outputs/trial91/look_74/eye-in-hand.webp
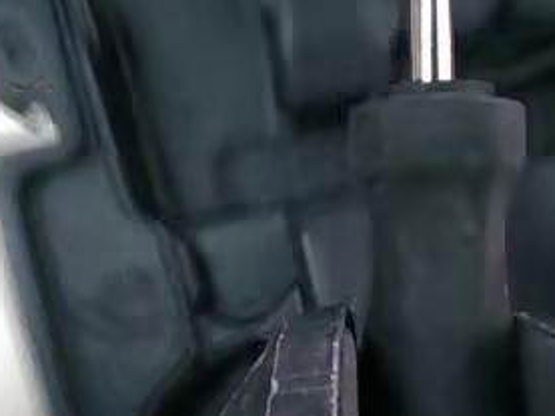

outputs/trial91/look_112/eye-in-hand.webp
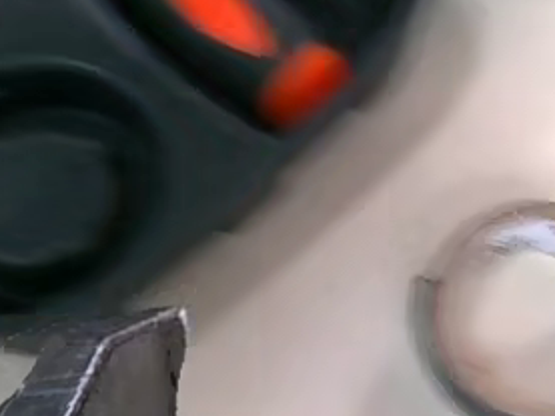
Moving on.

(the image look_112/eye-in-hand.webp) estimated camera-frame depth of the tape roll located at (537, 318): 0.15 m
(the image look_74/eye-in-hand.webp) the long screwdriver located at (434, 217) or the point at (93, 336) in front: The long screwdriver located at (434, 217)
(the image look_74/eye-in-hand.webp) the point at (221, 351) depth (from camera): 0.13 m
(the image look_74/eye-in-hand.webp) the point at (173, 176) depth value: 0.14 m
